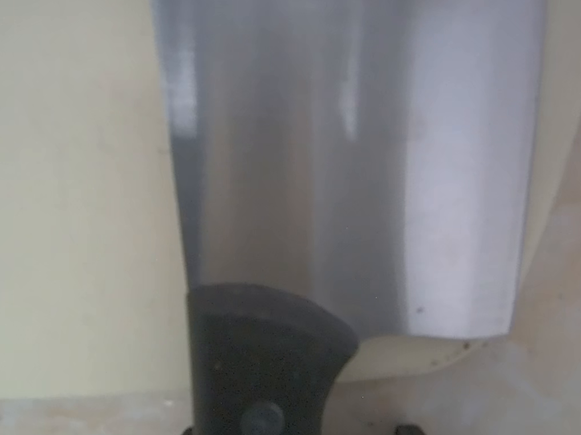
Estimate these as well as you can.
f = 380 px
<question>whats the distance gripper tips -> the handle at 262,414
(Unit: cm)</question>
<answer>Close to 2.6 centimetres.</answer>
